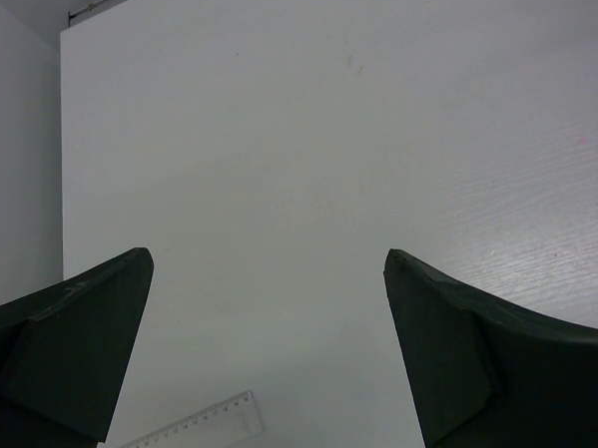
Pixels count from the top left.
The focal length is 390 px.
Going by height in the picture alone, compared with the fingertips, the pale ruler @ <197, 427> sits lower.
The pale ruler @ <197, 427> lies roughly 25 cm from the fingertips.
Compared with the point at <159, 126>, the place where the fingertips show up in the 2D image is lower.
